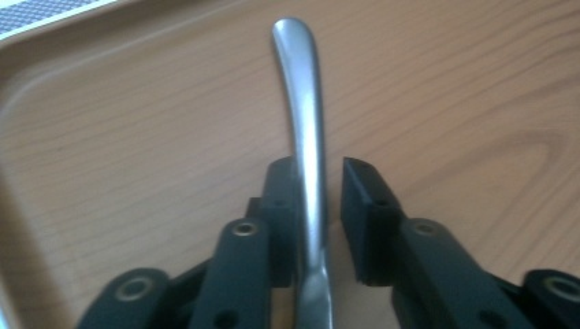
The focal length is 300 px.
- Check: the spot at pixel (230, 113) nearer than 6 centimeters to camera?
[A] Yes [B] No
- [B] No
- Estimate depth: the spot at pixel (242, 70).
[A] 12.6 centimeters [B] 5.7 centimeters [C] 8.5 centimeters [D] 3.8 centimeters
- [A] 12.6 centimeters
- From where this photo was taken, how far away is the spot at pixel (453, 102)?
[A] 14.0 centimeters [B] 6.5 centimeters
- [A] 14.0 centimeters
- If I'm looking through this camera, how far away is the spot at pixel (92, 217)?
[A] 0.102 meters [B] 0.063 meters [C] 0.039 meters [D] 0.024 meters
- [A] 0.102 meters
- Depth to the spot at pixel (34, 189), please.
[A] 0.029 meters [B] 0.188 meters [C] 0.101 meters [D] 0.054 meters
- [C] 0.101 meters
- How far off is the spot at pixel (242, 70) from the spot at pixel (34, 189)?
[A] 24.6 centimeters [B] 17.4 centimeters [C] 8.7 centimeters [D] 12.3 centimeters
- [C] 8.7 centimeters
